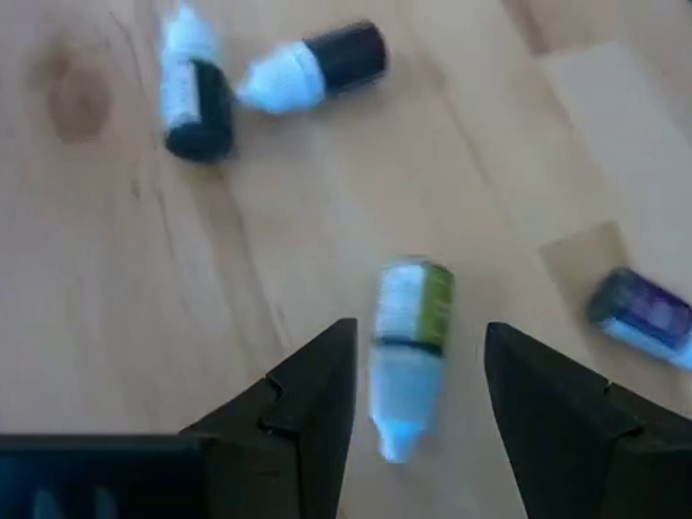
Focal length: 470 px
closer to camera (pixel [597, 118] vs pixel [74, 245]) - Pixel [74, 245]
pixel [139, 121] range from camera - 14.4 centimeters
camera proximity pixel [45, 457] vs pixel [283, 356] - Pixel [45, 457]
pixel [23, 222] depth from viewpoint - 13.0 centimeters
d(pixel [617, 255], pixel [45, 457]) - 15.6 centimeters
